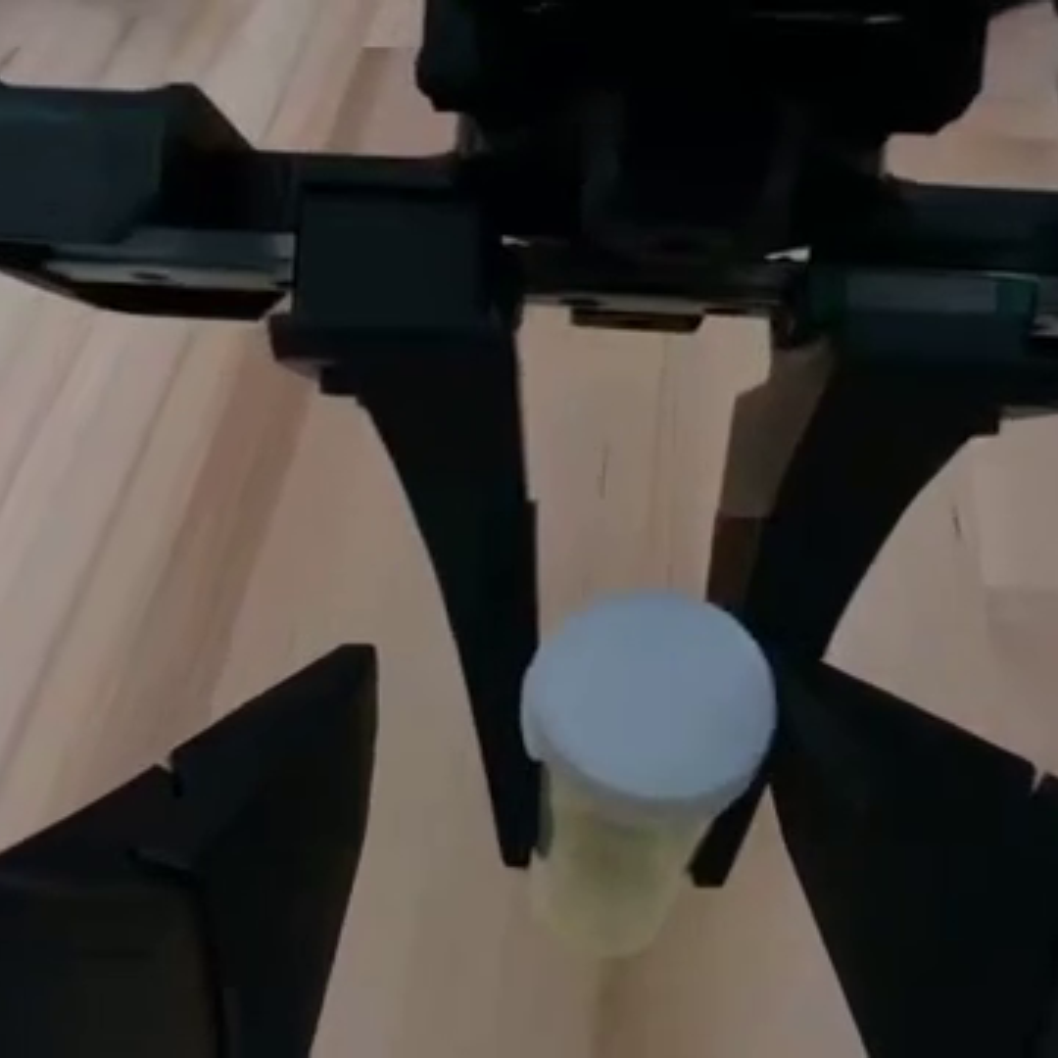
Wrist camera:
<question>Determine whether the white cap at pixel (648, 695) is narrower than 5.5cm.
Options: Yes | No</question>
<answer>Yes</answer>
